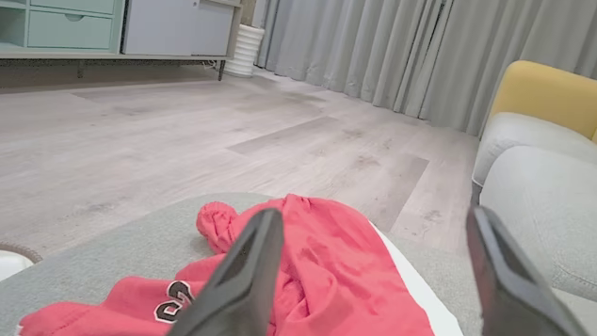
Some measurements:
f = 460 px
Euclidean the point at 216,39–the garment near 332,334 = 281.7 centimeters
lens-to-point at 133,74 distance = 272.3 centimeters
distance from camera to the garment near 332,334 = 28.5 centimeters
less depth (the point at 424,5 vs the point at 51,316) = the point at 51,316
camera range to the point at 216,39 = 291.2 centimeters
